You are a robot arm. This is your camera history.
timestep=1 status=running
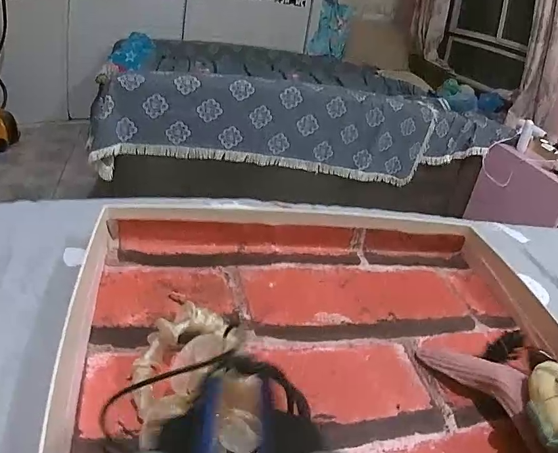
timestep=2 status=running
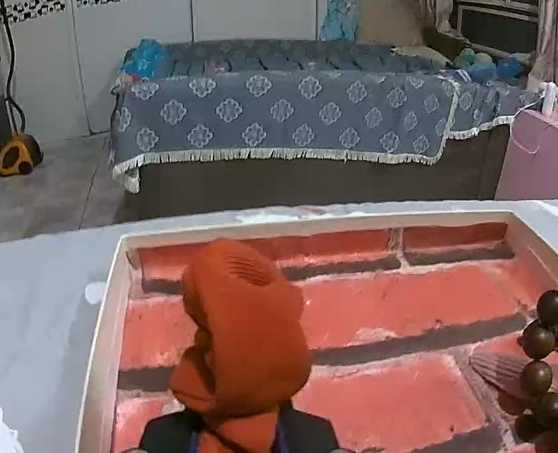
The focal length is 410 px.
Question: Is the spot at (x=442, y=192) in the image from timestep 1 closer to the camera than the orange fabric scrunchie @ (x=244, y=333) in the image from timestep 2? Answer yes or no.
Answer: No.

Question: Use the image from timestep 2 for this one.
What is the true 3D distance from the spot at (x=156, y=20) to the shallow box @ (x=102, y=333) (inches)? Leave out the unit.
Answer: 125.6

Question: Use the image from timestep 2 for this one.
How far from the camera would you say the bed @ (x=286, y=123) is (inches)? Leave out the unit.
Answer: 53.5

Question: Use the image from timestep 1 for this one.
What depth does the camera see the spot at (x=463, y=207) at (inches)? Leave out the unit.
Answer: 74.7

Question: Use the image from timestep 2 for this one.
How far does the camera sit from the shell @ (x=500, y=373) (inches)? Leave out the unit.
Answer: 8.1

